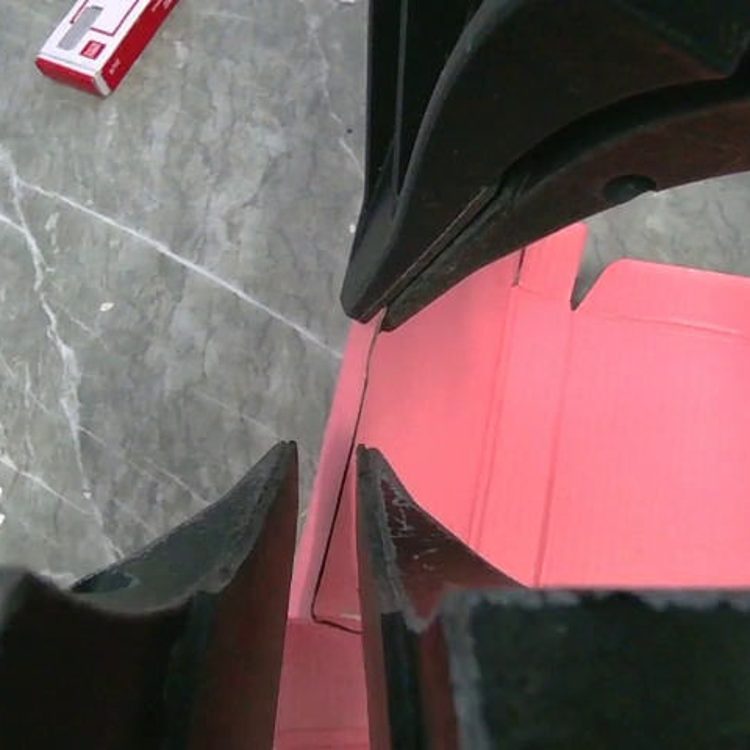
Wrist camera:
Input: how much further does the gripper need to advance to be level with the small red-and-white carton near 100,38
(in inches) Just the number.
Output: 9.6
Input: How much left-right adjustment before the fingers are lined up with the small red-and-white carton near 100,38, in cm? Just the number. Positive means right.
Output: -11.7
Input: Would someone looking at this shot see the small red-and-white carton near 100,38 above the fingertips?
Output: yes
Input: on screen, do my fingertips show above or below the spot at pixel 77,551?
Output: above
